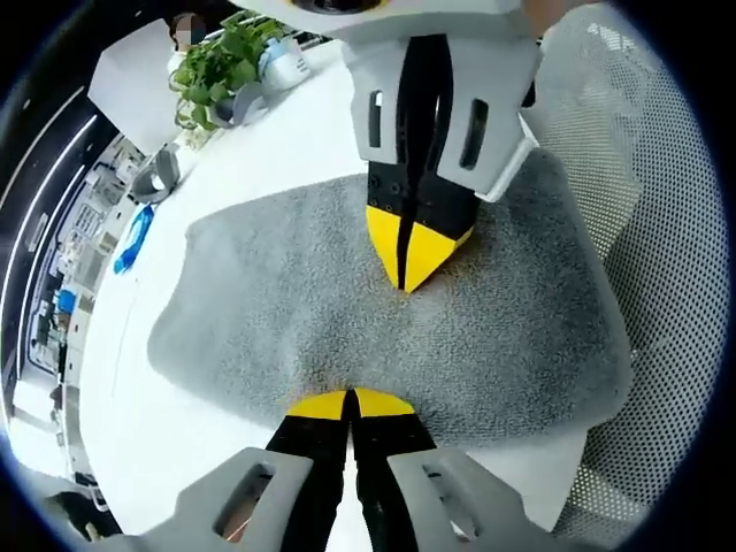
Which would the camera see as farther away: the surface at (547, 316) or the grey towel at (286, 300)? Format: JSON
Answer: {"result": "grey towel at (286, 300)"}
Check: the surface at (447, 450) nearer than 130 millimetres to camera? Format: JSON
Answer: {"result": true}
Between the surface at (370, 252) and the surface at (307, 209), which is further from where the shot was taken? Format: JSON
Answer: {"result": "surface at (307, 209)"}
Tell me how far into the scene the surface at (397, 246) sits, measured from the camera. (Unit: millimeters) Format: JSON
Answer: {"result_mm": 121}
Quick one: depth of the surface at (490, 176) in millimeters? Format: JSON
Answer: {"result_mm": 73}
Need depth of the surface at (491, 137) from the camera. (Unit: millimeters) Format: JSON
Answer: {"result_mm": 64}
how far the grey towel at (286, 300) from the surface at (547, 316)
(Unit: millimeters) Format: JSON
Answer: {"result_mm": 158}
